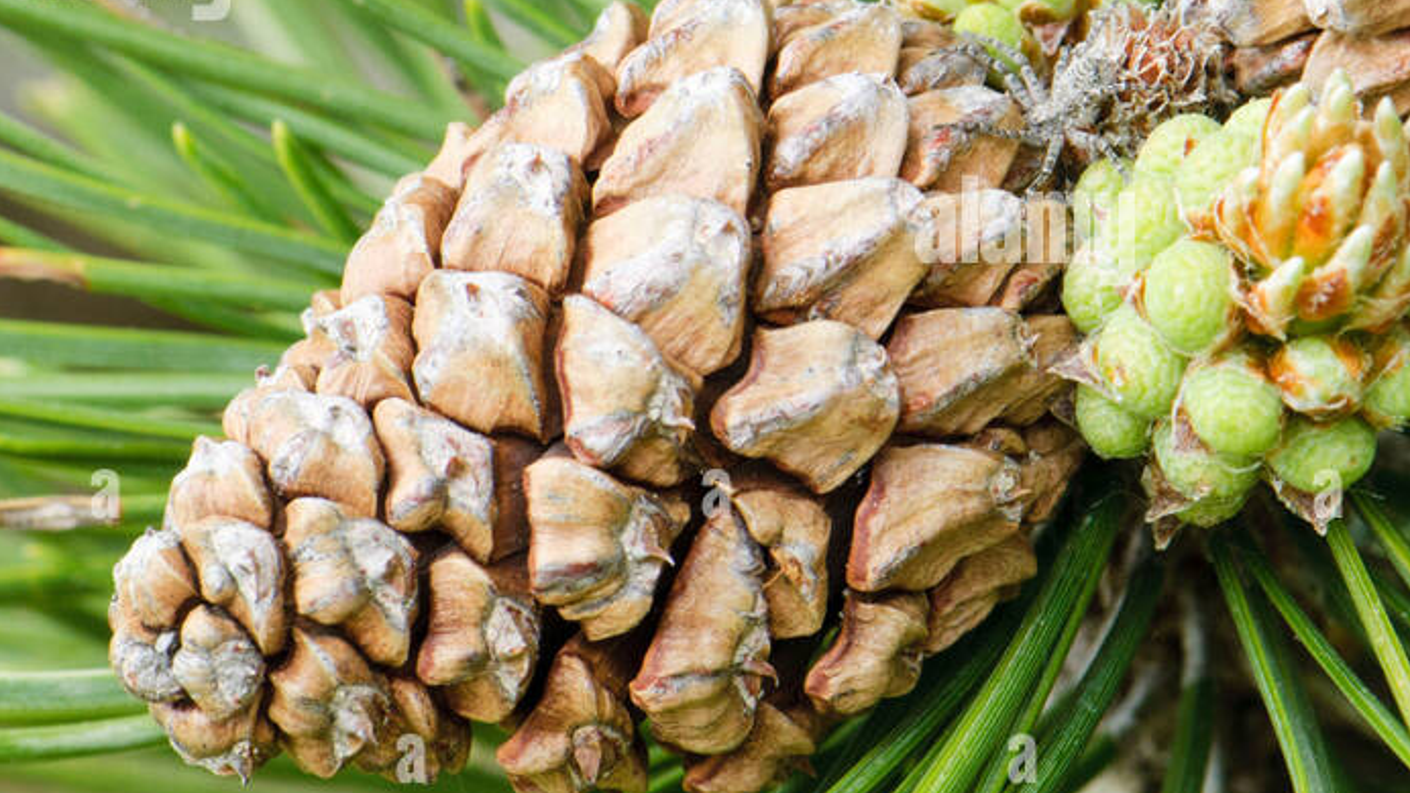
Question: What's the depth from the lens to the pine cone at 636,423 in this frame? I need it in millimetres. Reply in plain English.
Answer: The camera is separated from the pine cone at 636,423 by 124 millimetres.

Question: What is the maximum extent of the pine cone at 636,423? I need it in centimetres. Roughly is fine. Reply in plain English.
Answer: The true length of the pine cone at 636,423, not its pixel size, is 5 centimetres.

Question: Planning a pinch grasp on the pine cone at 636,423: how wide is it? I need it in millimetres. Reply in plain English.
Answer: The pine cone at 636,423 measures 35 millimetres across.

